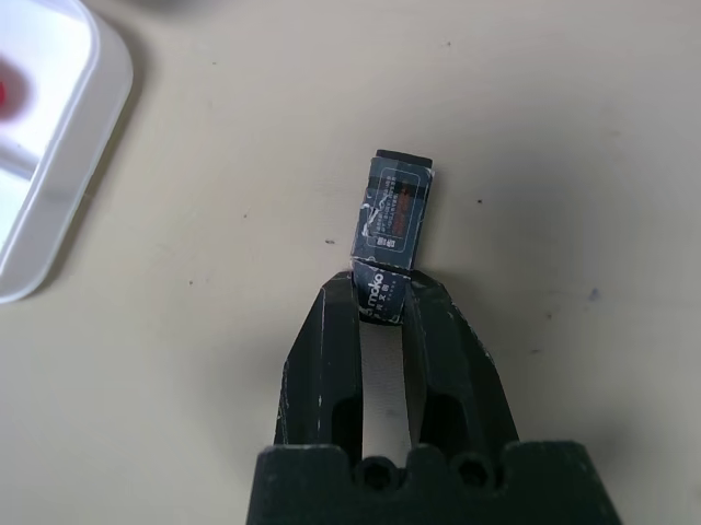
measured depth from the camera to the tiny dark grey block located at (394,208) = 10.6 centimetres
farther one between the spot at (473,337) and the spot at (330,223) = The spot at (330,223)
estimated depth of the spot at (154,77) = 12.1 centimetres
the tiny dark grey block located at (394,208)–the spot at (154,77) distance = 7.8 centimetres
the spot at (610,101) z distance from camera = 11.6 centimetres
